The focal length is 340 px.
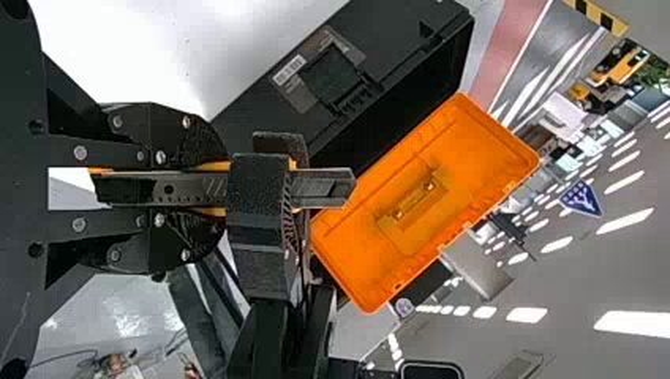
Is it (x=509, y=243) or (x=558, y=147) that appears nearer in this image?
(x=509, y=243)

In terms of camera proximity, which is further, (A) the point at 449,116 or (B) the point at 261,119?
(A) the point at 449,116

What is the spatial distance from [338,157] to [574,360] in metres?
3.97

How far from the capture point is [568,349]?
11.471ft

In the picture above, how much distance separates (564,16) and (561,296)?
3.46m

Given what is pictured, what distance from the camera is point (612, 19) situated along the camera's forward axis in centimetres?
203.5

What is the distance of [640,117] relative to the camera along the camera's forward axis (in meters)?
7.55

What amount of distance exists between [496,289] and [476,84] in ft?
14.89

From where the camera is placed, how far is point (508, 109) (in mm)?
5569

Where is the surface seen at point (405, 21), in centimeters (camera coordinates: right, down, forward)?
(8.7, -20.7, 42.2)

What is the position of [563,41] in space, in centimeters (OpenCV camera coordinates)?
(305.5, -196.3, 454.6)

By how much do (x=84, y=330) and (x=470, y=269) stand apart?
6.43 metres

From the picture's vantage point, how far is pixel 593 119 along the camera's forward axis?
7794 millimetres

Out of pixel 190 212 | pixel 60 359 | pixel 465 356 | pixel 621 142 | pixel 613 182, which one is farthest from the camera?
pixel 621 142

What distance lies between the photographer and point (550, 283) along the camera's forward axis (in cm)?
500.5

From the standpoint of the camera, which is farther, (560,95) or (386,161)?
(560,95)

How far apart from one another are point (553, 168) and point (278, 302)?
9502mm

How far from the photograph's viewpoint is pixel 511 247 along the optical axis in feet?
24.41

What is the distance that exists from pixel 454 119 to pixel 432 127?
0.04 m

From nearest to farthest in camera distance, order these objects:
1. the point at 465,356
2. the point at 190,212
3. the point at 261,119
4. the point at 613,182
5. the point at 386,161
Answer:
the point at 190,212 → the point at 261,119 → the point at 386,161 → the point at 465,356 → the point at 613,182

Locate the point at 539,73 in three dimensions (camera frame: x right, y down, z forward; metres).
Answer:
(3.042, -1.710, 5.059)

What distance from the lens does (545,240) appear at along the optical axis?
21.203 feet

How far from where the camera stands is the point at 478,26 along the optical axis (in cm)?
260.1
